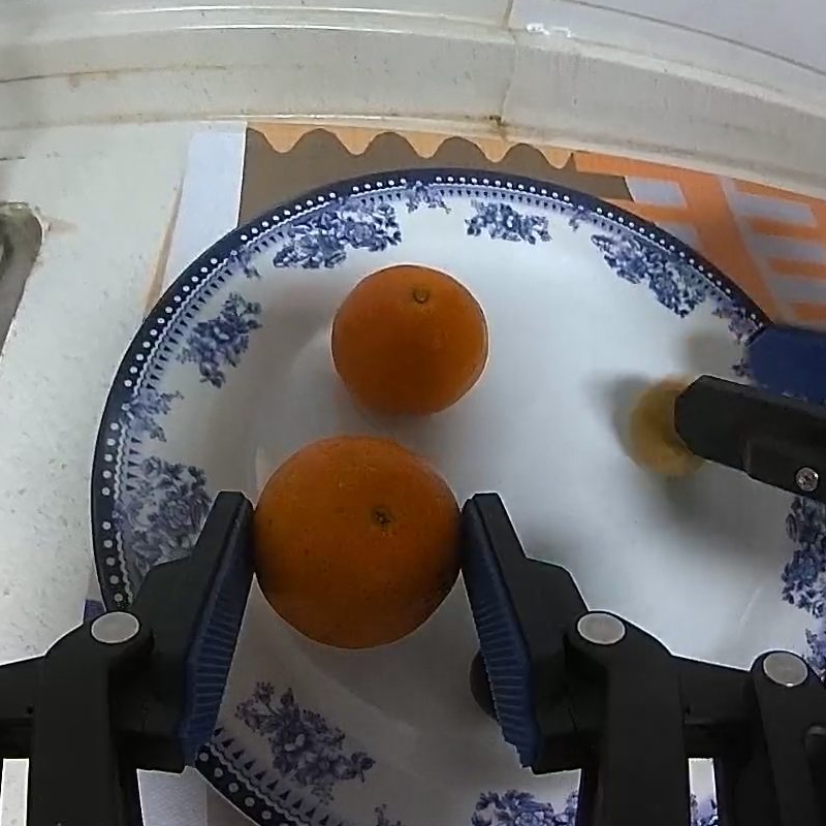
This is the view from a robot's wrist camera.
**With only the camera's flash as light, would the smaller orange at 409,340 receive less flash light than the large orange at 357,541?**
yes

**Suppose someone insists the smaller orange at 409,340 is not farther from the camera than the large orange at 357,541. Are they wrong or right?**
wrong

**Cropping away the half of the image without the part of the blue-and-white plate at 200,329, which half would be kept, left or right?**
left

